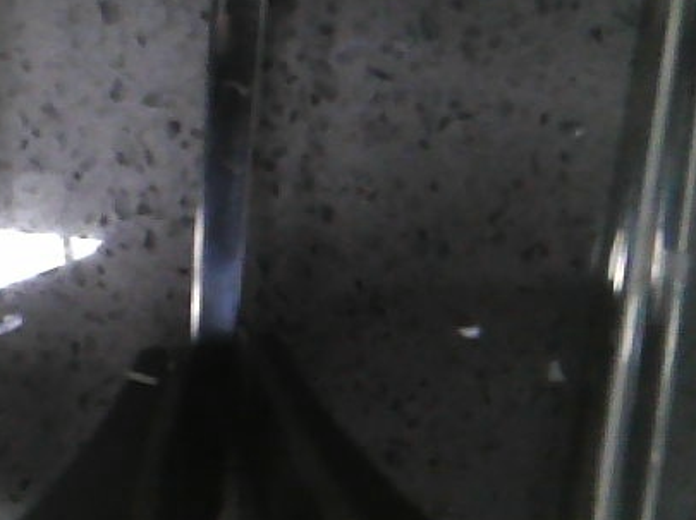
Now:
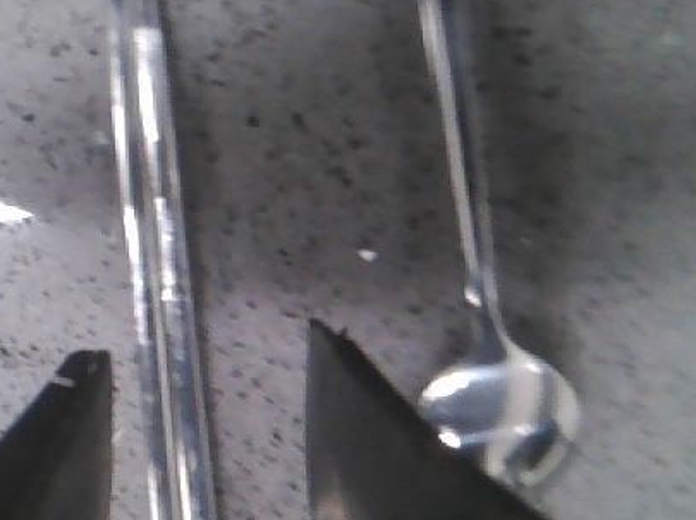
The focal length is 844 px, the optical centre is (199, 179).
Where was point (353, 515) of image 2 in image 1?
on the gripper
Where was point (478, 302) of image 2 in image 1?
out of view
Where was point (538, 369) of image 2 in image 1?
out of view
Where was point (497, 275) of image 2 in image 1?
out of view
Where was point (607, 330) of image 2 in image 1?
out of view
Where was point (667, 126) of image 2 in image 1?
out of view
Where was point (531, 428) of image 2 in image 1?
out of view
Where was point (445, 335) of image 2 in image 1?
out of view
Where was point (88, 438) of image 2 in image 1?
on the gripper
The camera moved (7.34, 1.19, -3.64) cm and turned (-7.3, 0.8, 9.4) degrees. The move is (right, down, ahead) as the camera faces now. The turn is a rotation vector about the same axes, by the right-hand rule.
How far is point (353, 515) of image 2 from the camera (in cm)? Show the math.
In image 1: it moves with the camera, so can't triangulate
Estimated depth ≈ 9.2 cm
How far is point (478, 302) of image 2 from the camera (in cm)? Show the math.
In image 1: out of view, so can't triangulate
Estimated depth ≈ 17.5 cm
